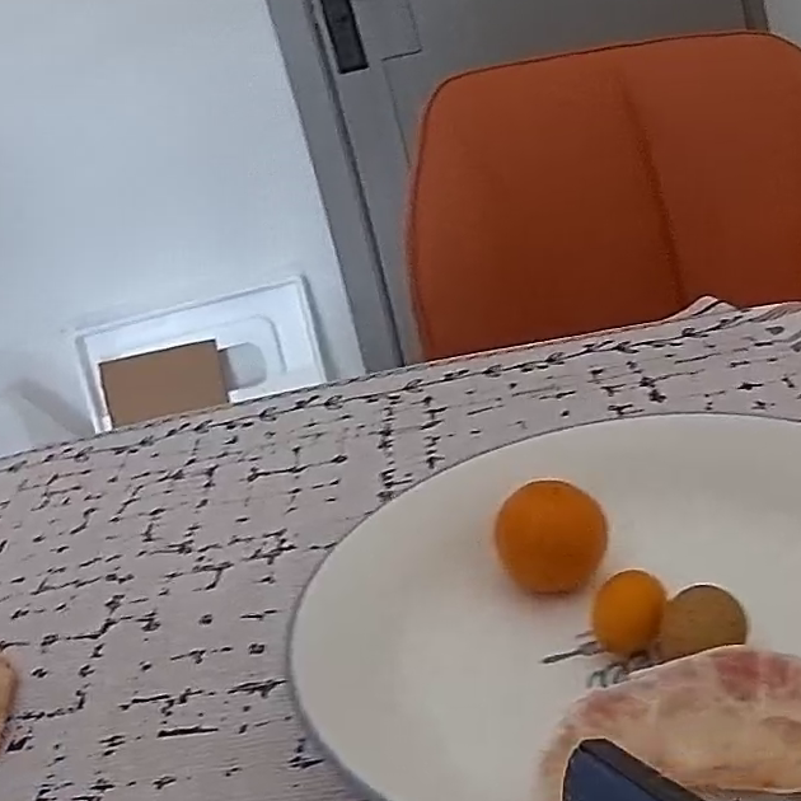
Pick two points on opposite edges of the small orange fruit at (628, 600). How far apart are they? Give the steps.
Physical span ≈ 2.6 cm
Endpoints: (613, 654), (638, 569)
Span in pixels = √((638 − 613)² + (654 − 569)²) = 89 px
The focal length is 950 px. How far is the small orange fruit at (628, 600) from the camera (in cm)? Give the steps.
Depth = focal length × physical span / span in pixels = 950 × 2.6 / 89 = 27.8 cm
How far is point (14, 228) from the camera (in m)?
1.765
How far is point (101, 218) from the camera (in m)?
1.735
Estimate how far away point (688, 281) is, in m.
0.746
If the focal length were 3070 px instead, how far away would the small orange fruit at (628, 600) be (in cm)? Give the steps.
Depth = focal length × physical span / span in pixels = 3070 × 2.6 / 89 = 89.7 cm
